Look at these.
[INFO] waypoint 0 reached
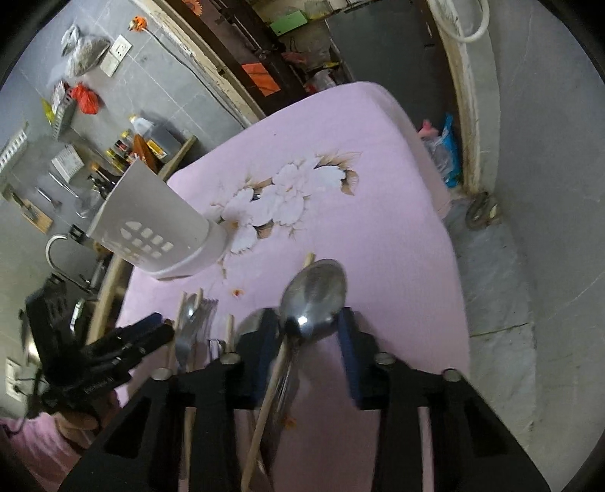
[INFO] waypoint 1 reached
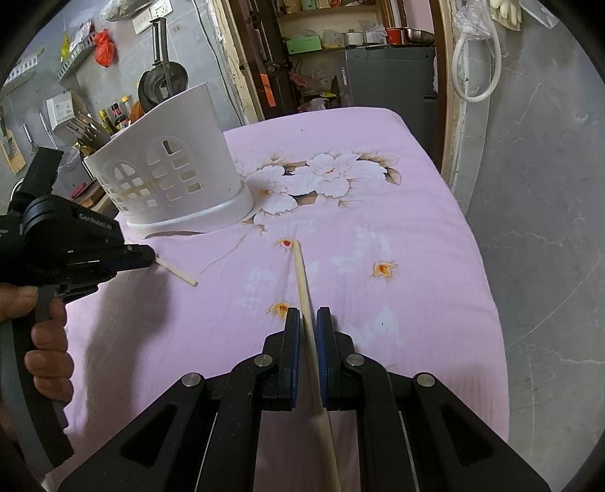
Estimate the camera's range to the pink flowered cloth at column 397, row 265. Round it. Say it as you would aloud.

fourteen centimetres

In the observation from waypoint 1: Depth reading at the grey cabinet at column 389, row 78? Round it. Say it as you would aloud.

seventy-seven centimetres

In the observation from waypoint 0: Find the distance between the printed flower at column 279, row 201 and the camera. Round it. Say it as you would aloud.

twenty-two centimetres

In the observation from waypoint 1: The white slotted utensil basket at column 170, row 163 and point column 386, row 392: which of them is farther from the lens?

the white slotted utensil basket at column 170, row 163

